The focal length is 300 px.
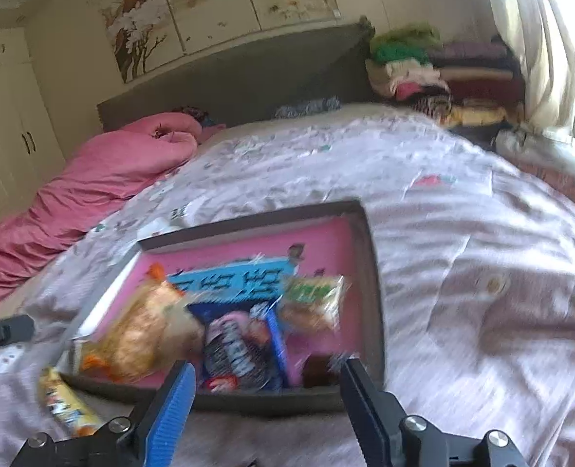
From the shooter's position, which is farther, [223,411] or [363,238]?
[363,238]

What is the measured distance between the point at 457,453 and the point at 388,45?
189.7cm

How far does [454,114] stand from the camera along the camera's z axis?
4.289 feet

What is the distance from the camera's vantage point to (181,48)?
76.21 inches

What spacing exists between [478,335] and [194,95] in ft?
7.323

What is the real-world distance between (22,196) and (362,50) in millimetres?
2835

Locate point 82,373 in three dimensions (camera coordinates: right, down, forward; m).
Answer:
(-0.174, 0.111, 0.188)

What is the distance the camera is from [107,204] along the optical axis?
2.440ft

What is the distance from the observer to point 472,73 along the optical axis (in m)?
1.272

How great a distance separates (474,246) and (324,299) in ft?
0.521

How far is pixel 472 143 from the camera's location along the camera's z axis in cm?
129.2

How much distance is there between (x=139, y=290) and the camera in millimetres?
222

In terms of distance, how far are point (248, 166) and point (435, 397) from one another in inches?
25.77

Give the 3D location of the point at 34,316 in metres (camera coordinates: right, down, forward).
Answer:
(-0.383, 0.105, 0.319)

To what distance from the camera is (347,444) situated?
0.129 meters

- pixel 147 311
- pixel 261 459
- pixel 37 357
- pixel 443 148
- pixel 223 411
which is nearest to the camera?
pixel 261 459

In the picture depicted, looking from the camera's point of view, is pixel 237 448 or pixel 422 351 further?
pixel 422 351

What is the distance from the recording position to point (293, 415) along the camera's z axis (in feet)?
0.487

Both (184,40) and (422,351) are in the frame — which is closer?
(422,351)

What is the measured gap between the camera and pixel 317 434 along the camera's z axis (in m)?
0.138

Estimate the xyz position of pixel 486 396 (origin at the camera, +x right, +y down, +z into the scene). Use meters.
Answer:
(0.125, 0.092, 0.133)

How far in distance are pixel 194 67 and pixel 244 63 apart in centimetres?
38.9

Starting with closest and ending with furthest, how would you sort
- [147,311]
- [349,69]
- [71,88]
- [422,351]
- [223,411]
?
[223,411] < [422,351] < [147,311] < [349,69] < [71,88]
